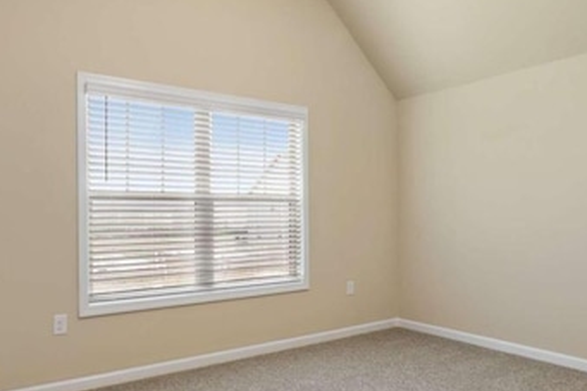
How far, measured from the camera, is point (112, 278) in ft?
11.7

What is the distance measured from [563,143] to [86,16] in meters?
3.51

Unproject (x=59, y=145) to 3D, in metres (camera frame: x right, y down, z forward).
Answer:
(-1.49, -0.31, 3.34)

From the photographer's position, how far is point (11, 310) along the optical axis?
3145 mm

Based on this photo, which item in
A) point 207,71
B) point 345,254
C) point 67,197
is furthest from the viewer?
point 345,254

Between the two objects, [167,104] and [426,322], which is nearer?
[167,104]

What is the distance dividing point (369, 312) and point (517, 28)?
8.96 feet

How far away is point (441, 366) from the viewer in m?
3.86

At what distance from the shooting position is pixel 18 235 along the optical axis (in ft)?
10.4

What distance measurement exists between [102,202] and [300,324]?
1.95m

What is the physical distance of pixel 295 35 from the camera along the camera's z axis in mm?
4508

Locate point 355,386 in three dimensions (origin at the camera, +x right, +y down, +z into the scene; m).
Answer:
(0.41, 1.26, 3.43)

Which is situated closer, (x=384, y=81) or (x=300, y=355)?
(x=300, y=355)

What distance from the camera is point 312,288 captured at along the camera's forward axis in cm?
455

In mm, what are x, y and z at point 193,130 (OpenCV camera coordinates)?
(-755, -489, 3972)

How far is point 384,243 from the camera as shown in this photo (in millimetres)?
5091

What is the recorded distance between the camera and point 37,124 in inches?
129

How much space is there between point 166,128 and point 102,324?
1443 millimetres

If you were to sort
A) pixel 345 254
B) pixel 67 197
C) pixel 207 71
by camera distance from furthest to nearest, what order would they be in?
1. pixel 345 254
2. pixel 207 71
3. pixel 67 197

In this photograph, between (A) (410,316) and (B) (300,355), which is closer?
(B) (300,355)

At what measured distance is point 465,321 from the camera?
458 centimetres

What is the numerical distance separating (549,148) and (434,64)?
1.23 meters

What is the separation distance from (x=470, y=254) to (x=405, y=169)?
1.06 metres
